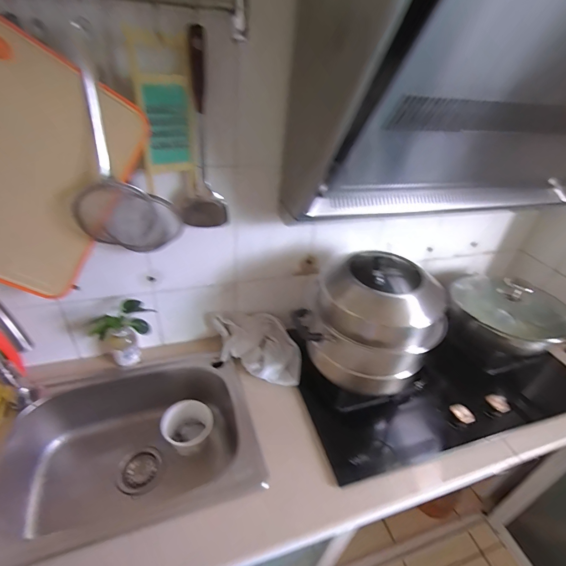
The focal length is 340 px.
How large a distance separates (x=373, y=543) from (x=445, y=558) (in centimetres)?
27.0

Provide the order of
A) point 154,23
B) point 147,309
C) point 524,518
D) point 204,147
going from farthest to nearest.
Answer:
point 524,518, point 147,309, point 204,147, point 154,23

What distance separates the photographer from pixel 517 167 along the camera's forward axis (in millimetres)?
1022

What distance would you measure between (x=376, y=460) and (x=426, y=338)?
0.40 m

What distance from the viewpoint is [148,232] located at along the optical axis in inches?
25.30

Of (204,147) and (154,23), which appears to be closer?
(154,23)

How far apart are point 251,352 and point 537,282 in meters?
1.01

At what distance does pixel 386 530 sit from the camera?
4.251 ft

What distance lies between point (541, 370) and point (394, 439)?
1.951ft

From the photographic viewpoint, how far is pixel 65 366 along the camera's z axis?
2.732ft

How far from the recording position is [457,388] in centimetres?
105.5

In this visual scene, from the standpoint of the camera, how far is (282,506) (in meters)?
0.63

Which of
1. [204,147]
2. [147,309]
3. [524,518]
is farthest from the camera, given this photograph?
[524,518]

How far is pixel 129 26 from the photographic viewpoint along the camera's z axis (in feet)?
1.70

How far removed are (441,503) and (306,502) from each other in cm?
109.5

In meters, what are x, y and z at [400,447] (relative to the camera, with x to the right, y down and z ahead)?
(0.475, 0.662, 1.354)

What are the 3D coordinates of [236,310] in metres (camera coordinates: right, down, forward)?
(-0.127, 0.076, 0.925)

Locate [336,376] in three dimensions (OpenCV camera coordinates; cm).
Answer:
(12.4, 21.6, 78.0)

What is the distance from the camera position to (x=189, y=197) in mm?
673

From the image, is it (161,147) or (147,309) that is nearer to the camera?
(161,147)

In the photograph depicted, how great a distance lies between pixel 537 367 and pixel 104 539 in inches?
54.17

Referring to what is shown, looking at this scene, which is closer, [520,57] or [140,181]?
[140,181]

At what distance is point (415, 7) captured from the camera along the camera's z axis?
358 millimetres
